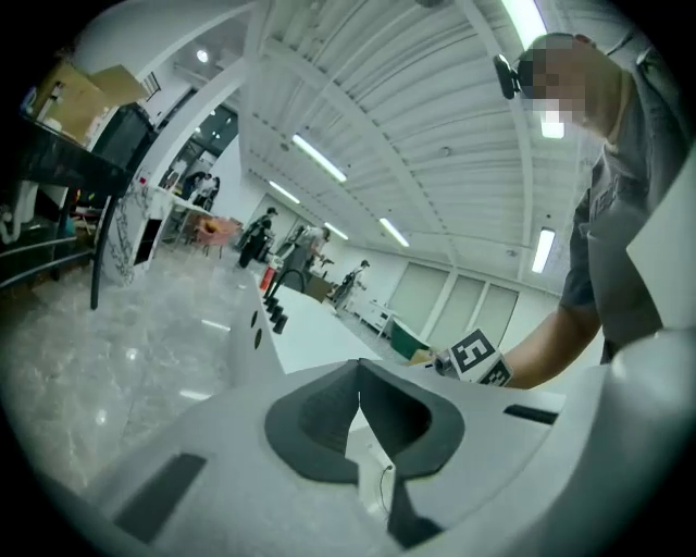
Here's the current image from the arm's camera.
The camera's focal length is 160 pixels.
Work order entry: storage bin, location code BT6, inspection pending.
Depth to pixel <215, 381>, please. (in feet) 2.4 ft
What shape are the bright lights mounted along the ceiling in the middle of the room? They are long, narrow rectangles.
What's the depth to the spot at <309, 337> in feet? 2.8 ft
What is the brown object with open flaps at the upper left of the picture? It is an open cardboard box.
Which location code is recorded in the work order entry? The recorded location code is BT6.
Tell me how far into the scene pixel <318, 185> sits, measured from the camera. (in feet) 13.9 ft
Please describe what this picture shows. A wide-angle view shows a bright indoor workspace with a glossy floor, a person in a grey short-sleeved top close by on the right, and several other people in the background.
